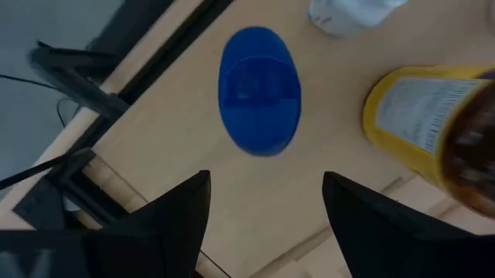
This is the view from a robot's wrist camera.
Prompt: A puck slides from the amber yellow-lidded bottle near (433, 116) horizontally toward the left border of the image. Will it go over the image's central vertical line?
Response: Yes.

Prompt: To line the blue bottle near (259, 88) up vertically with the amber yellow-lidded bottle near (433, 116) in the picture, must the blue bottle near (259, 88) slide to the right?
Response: Yes.

